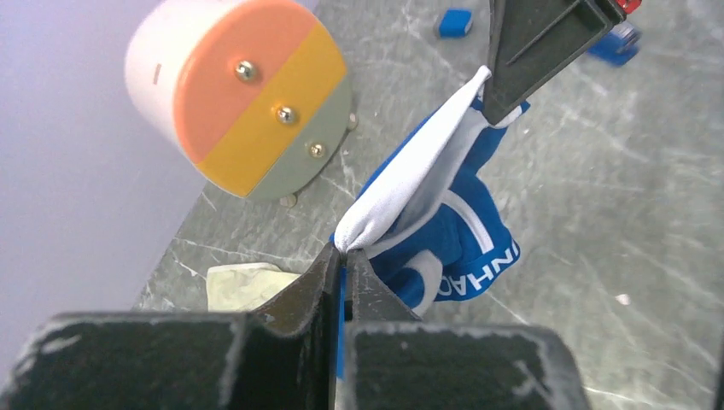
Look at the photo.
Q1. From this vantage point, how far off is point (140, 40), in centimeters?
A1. 43.4cm.

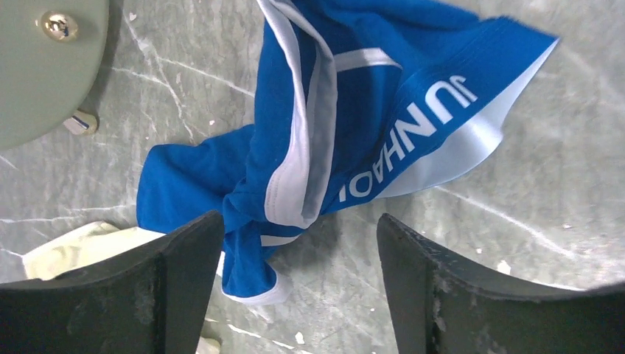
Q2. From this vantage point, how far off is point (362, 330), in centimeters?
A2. 20.9cm.

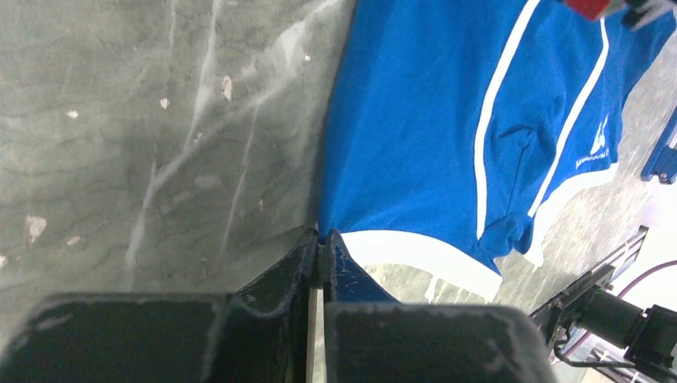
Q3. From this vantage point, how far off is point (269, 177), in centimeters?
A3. 13.4cm.

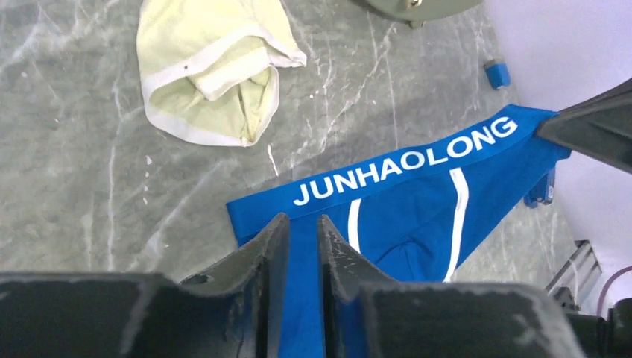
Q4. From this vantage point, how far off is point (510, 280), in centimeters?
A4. 46.9cm.

